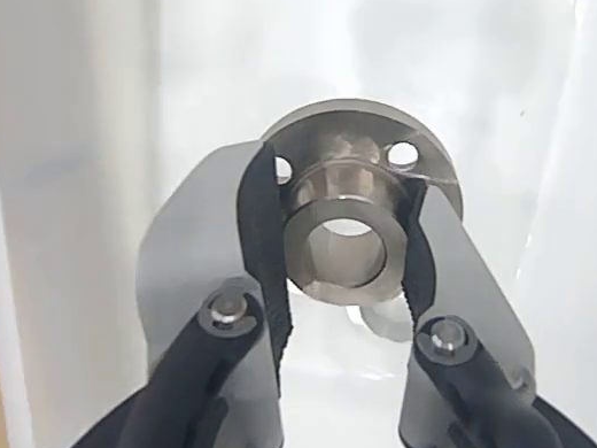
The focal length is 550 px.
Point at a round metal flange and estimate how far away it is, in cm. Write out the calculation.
Pixel: (351, 160)
Edge pixels: (351, 100), (386, 301)
Apparent span = sqrt((386 - 351)^2 + (301 - 100)^2) = 204 px
Actual span ≈ 5.0 cm
Depth = focal length * actual span / apparent span = 550 * 5.0 / 204 = 13.5 cm
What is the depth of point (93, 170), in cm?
23.8
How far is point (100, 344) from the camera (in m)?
0.239
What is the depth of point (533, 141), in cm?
22.0
